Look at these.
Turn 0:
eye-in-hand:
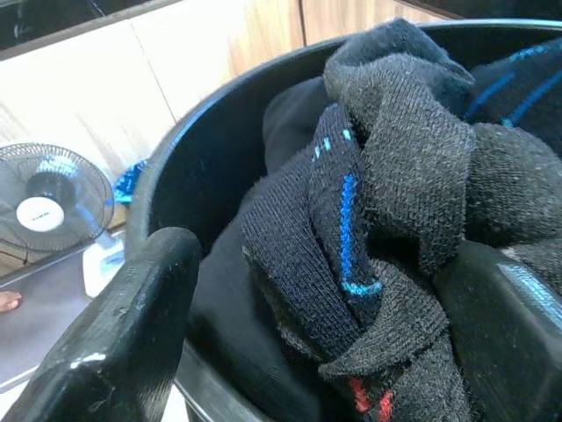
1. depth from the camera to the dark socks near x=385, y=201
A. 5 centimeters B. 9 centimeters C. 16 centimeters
B. 9 centimeters
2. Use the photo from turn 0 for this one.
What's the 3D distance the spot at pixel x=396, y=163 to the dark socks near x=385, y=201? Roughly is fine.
1 centimeter
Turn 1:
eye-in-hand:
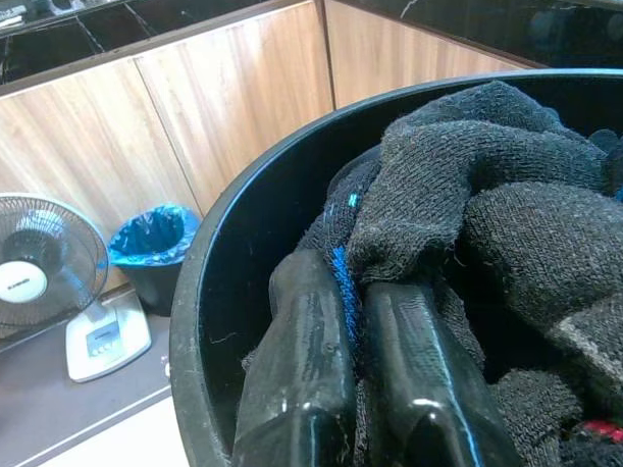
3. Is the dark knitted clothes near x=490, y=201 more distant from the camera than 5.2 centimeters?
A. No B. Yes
B. Yes
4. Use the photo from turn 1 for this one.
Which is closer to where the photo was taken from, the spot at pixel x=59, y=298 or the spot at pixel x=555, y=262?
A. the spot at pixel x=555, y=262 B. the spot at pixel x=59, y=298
A. the spot at pixel x=555, y=262
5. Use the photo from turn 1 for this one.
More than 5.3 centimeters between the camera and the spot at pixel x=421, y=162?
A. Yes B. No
A. Yes
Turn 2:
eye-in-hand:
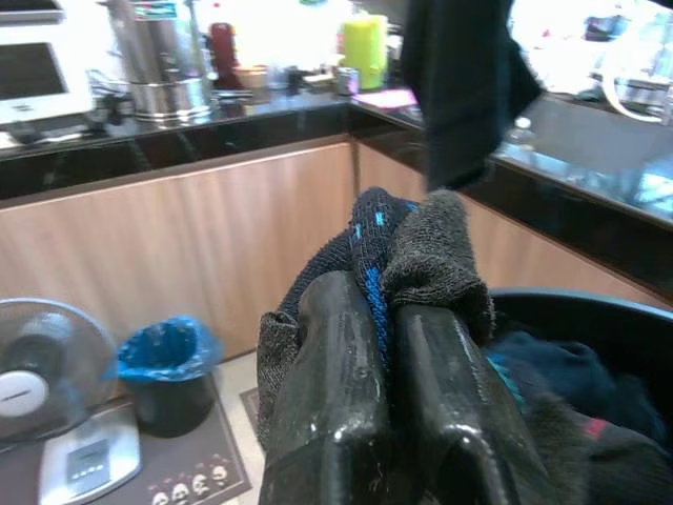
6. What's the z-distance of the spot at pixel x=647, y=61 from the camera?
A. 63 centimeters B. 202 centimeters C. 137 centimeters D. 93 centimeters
D. 93 centimeters
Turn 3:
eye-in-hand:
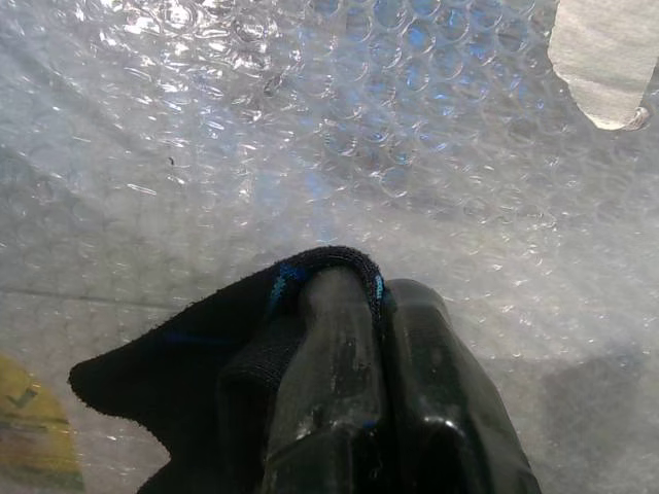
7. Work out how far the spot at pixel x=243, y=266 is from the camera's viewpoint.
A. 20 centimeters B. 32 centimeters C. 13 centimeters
C. 13 centimeters
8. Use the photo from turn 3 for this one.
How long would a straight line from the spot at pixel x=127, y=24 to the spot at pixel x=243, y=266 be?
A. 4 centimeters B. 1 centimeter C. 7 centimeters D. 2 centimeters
C. 7 centimeters
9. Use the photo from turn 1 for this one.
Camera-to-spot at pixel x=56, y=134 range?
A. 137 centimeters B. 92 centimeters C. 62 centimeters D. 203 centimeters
B. 92 centimeters
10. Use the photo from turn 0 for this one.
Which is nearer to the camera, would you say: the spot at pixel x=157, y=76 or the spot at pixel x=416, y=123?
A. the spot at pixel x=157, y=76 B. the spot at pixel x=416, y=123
B. the spot at pixel x=416, y=123
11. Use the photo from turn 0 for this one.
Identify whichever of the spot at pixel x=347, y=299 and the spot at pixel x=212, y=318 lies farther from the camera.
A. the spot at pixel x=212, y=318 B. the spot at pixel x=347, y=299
A. the spot at pixel x=212, y=318
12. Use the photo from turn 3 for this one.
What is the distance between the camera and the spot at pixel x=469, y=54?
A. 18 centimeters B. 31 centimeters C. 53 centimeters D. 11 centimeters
D. 11 centimeters
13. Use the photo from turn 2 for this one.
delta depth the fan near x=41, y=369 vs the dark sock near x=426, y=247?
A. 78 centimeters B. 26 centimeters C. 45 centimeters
A. 78 centimeters
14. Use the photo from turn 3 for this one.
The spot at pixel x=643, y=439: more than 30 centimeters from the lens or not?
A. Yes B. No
B. No
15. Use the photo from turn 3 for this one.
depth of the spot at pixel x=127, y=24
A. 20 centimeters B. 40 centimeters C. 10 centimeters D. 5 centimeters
C. 10 centimeters
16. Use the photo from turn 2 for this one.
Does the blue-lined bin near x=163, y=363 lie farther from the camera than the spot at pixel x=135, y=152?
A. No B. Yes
B. Yes
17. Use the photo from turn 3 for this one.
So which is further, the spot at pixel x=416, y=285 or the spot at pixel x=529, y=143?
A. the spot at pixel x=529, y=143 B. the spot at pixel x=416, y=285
A. the spot at pixel x=529, y=143
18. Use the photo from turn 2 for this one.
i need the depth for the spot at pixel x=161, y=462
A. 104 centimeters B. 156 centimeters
A. 104 centimeters
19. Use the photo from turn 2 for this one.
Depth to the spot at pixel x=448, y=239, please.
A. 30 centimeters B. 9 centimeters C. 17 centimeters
B. 9 centimeters
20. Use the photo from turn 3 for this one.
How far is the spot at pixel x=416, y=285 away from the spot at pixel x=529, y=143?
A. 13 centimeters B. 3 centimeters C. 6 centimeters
C. 6 centimeters
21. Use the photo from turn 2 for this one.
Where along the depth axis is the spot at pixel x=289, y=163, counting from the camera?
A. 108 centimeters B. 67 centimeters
A. 108 centimeters
